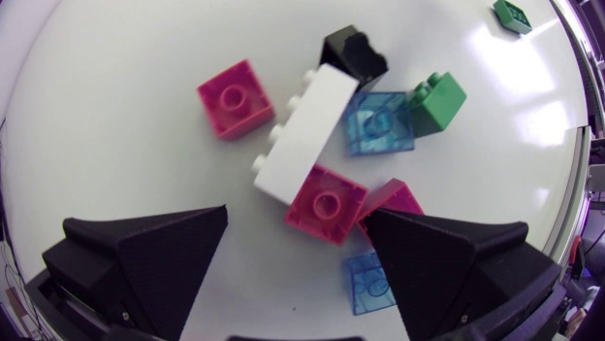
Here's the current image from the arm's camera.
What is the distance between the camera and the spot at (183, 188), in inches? ~4.9 inches.
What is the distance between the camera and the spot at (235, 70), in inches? ~4.0 inches.
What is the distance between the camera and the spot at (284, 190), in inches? ~3.8 inches.
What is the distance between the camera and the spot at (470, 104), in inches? ~5.0 inches.
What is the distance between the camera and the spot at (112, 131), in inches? ~4.8 inches.
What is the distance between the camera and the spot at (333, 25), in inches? ~4.9 inches.
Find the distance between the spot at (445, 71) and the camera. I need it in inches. ~5.0 inches.
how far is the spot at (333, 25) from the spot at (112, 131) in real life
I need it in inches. ~7.2 inches.
